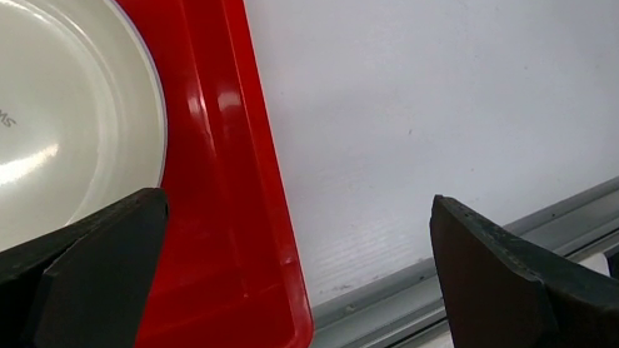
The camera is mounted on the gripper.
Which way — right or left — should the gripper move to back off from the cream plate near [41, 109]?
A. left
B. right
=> B
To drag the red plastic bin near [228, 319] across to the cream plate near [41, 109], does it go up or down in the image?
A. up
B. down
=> A
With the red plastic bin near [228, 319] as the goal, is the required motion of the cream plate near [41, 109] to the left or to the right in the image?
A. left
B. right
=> B
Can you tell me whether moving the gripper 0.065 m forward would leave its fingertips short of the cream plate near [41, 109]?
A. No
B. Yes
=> B
